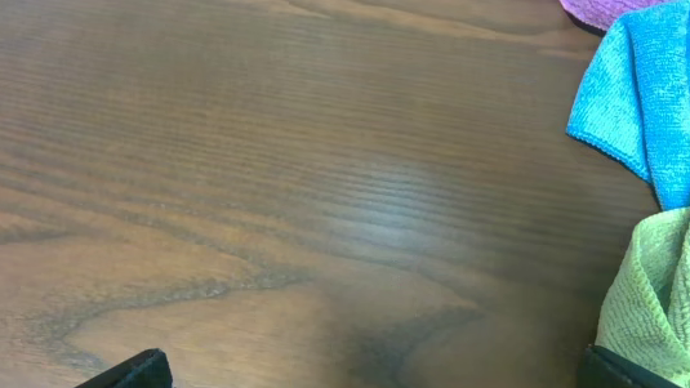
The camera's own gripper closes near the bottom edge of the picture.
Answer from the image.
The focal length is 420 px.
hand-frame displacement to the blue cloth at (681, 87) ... 150 mm to the right, then 50 mm up, then 138 mm forward.
